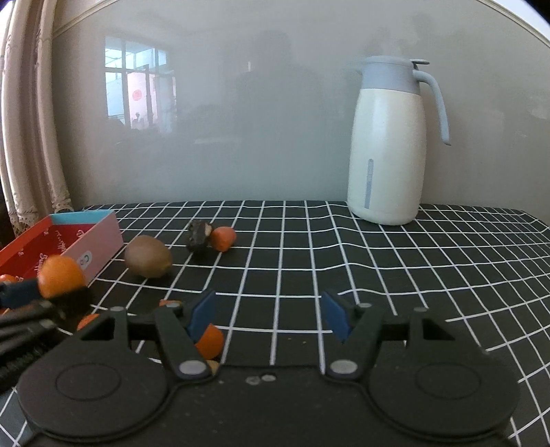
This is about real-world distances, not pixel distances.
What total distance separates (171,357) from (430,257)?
13.32 inches

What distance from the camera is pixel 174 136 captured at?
0.476m

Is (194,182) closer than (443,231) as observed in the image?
No

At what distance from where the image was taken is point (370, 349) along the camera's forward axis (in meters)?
0.062

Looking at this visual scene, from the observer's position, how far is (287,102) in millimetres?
428

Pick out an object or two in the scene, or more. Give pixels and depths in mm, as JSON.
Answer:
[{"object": "grey lid", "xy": [389, 76], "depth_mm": 287}, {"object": "held mandarin", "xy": [60, 276], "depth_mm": 126}, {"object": "kiwi", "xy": [148, 256], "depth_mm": 255}]

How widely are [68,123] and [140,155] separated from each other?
274 mm

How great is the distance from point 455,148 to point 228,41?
507mm

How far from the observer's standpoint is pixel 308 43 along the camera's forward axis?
1.225 feet

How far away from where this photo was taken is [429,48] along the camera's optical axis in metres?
0.334

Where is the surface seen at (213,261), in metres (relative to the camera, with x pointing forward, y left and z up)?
(0.311, 0.069, -0.034)

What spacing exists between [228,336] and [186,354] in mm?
156

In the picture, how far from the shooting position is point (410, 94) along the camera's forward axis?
0.289 m

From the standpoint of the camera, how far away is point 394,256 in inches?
11.94

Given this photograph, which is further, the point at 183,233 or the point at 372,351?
the point at 183,233

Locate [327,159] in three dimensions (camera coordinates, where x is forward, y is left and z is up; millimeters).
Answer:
(465, -108, 141)

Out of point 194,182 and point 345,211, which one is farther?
point 194,182

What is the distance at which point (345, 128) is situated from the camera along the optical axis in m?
0.436
